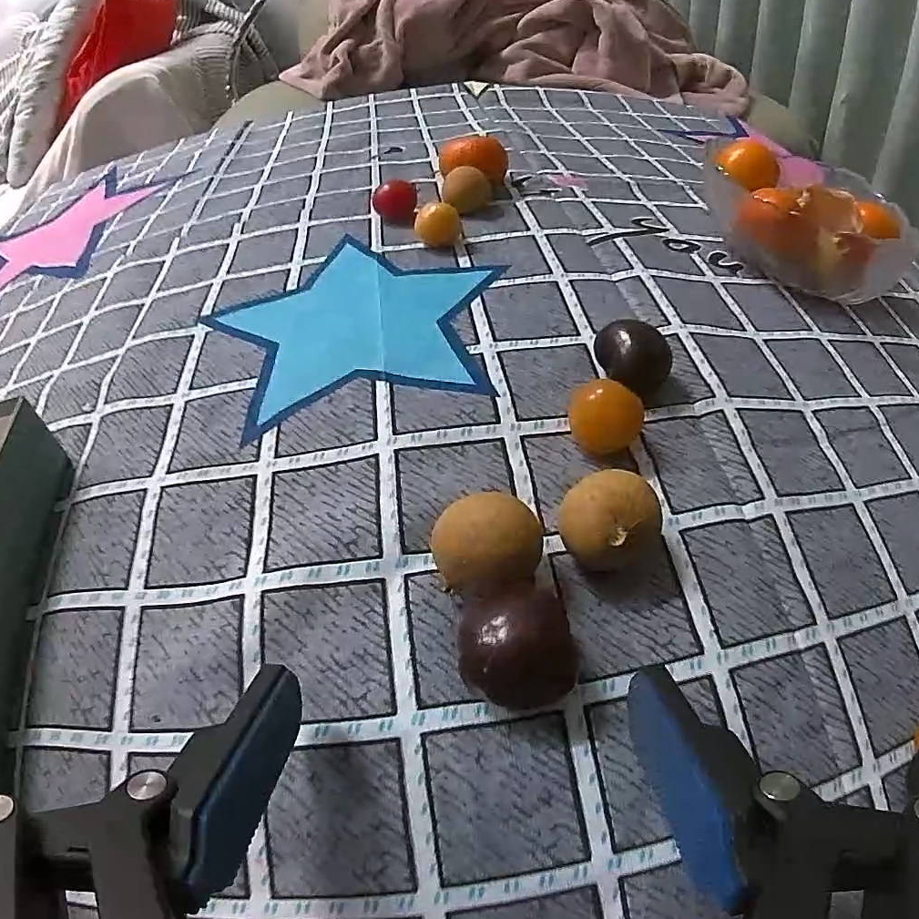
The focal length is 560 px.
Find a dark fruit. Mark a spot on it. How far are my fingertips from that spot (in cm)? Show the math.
Where the fingertips would meet: at (463, 671), depth ≈ 13.1 cm
Dark fruit: at (515, 644), depth ≈ 11.5 cm
Forward = object depth − fingertip depth = 11.5 − 13.1 = -1.6 cm
Right of the fingertips ≈ 1.1 cm
Down from the fingertips ≈ -1.0 cm
Total distance = √(forward² + right² + down²) = √((-1.6)² + 1.1² + (-1.0)²) = 2.2 cm
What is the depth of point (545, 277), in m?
0.224
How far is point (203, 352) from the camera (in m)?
0.204
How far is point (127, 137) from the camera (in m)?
0.587
